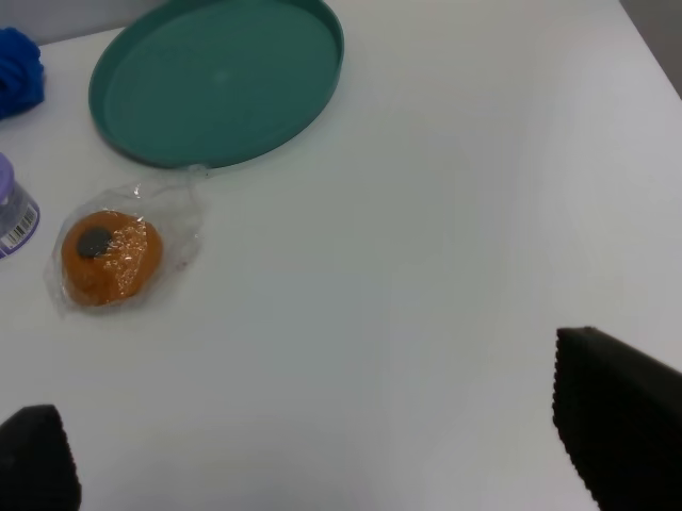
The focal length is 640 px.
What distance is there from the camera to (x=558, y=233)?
0.41 meters

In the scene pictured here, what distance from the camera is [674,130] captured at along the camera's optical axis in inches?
17.77

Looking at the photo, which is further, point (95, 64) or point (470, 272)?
point (95, 64)

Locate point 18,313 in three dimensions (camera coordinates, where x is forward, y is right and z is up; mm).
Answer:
(438, -216, -37)

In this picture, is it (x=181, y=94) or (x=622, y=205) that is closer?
(x=622, y=205)

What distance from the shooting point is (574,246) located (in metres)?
0.41

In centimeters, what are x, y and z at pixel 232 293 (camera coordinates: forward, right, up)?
(42.2, -7.0, -2.2)

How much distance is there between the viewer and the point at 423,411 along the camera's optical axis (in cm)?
35.4

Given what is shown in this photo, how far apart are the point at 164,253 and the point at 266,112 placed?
0.501ft

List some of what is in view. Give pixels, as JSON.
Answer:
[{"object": "jar", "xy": [13, 213]}]

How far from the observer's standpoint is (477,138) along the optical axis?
47.5 cm

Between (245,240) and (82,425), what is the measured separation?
156 mm

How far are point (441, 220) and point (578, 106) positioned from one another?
0.14 meters

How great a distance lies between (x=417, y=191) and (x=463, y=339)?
0.12 metres

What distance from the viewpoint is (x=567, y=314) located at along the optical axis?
37.7 cm

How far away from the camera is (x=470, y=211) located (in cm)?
43.5

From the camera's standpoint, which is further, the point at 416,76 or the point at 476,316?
the point at 416,76

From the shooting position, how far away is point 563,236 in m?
0.41
